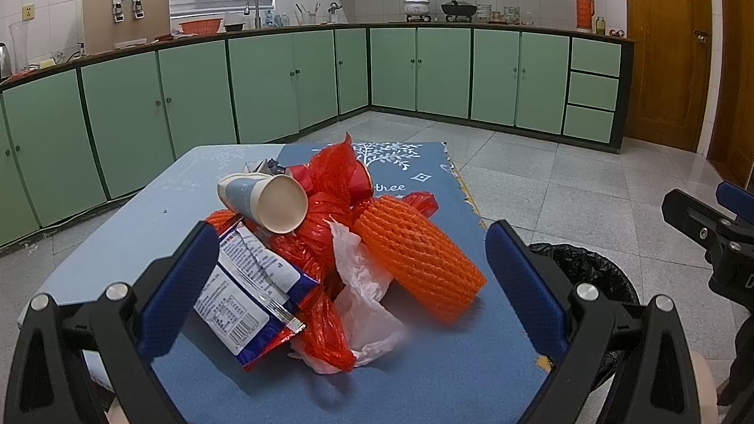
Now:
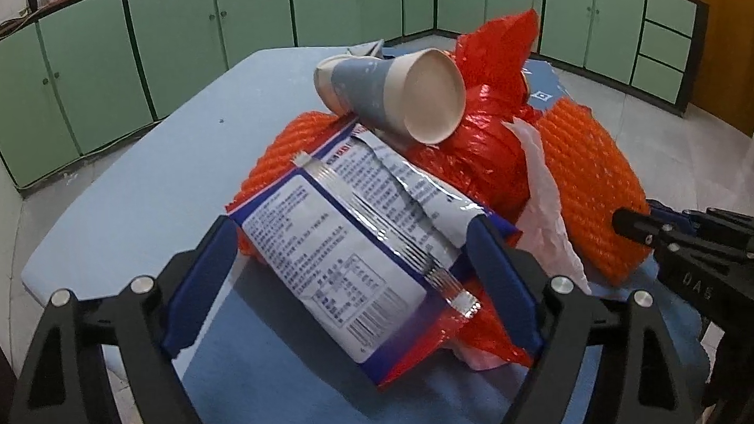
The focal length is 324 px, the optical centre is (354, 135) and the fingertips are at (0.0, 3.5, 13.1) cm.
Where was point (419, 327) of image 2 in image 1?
[268, 336]
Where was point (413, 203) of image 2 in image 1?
[261, 268]
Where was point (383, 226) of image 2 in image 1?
[245, 281]
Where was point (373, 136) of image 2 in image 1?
[246, 229]
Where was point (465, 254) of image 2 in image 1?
[290, 297]
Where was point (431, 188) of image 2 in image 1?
[270, 260]
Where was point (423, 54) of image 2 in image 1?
[272, 179]
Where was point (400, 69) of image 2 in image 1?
[258, 190]
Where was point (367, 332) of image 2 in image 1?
[238, 337]
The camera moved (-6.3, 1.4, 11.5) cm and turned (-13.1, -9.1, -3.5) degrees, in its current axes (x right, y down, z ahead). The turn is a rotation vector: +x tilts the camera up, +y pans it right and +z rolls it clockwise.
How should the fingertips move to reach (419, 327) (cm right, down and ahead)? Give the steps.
Same point in image 1: (268, 336)
Lens distortion: too large to triangulate
Depth by eye: about 11.3 cm
Right of the camera: about 2.7 cm
Down from the camera: about 7.8 cm
Offset = (right, down, depth) - fingertips = (2.7, 7.8, 11.3) - (0.0, 3.5, 13.1) = (2.7, 4.3, -1.8) cm
Is that point where the fingertips would close? no
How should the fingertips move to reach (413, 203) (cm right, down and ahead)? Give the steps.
Same point in image 1: (261, 268)
Lens distortion: too large to triangulate
Depth by eye: about 14.0 cm
Right of the camera = (x - centre x) * depth / focal length = (413 - 354) * 14.0 / 324 = 2.5 cm
Down from the camera = (y - centre y) * depth / focal length = (203 - 135) * 14.0 / 324 = 2.9 cm
Offset = (right, down, depth) - fingertips = (2.5, 2.9, 14.0) - (0.0, 3.5, 13.1) = (2.5, -0.6, 0.9) cm
Is that point where the fingertips would close? maybe
